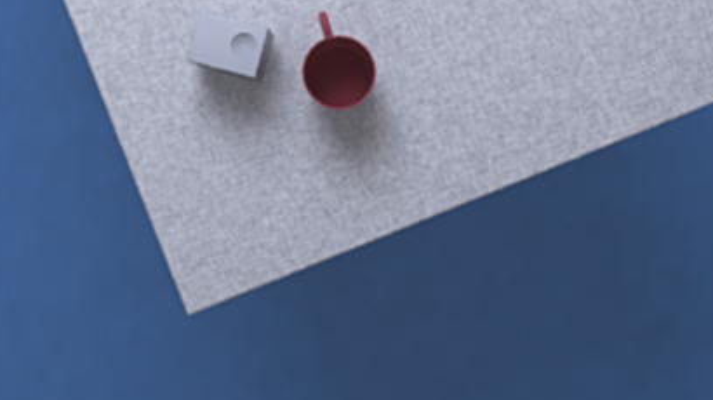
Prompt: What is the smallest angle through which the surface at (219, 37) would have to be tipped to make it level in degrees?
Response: 0 degrees.

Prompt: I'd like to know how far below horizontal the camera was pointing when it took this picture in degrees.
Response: 86 degrees.

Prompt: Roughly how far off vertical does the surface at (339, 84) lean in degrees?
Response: 90 degrees.

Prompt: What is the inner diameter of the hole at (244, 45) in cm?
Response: 2.9 centimetres.

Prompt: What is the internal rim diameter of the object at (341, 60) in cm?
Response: 7.7 centimetres.

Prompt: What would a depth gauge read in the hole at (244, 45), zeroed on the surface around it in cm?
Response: 0.6 centimetres.

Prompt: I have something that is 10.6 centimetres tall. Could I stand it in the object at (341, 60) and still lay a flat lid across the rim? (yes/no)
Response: No.

